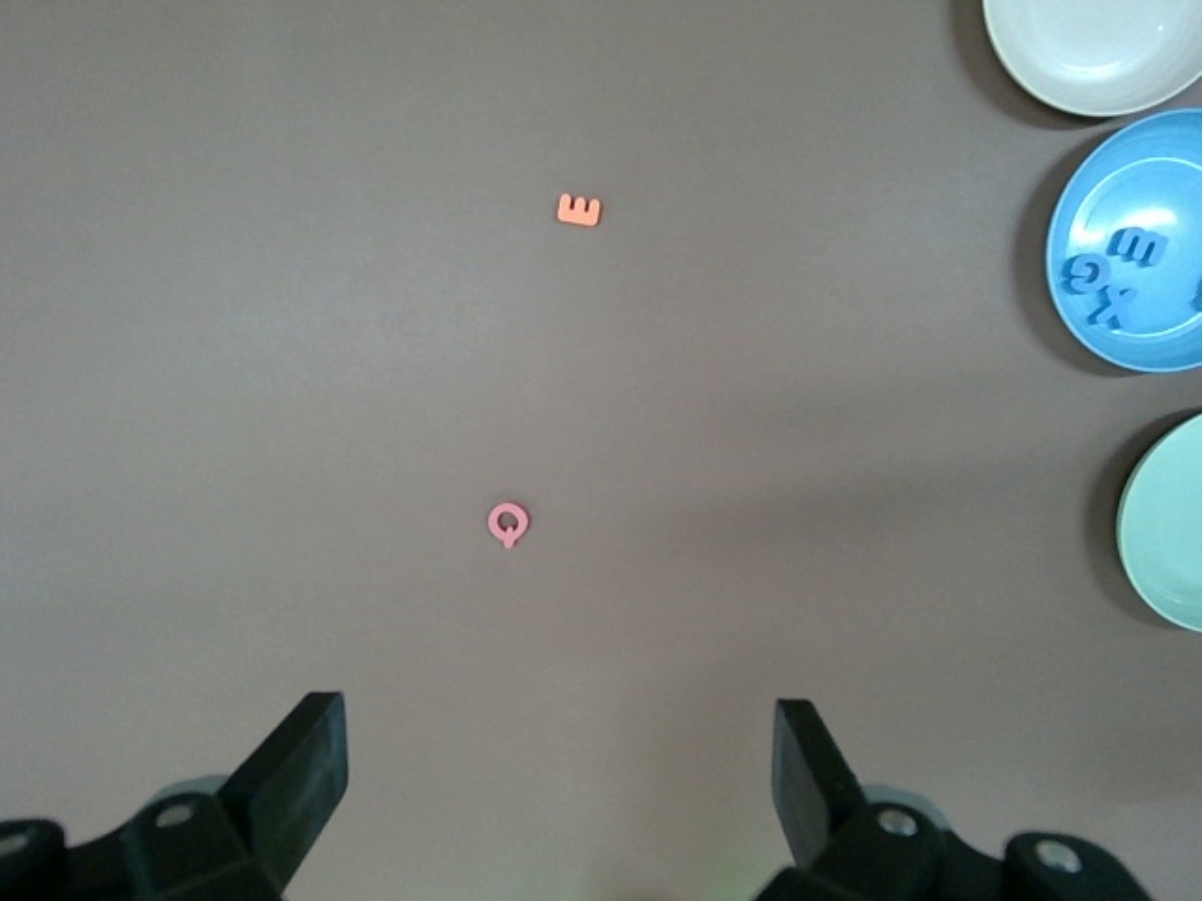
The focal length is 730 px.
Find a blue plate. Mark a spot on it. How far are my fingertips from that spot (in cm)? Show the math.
Where the fingertips would meet: at (561, 733), depth ≈ 16.4 cm
Blue plate: at (1124, 235), depth ≈ 57.9 cm
Ahead = object depth - fingertip depth = 57.9 - 16.4 = 41.5 cm
Right of the fingertips ≈ 42.5 cm
Down from the fingertips ≈ -24.1 cm
Straight-line distance = √(ahead² + right² + down²) = √(41.5² + 42.5² + (-24.1)²) = 64.1 cm
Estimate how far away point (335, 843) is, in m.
0.670
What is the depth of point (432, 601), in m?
0.633
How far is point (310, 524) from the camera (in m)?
0.622
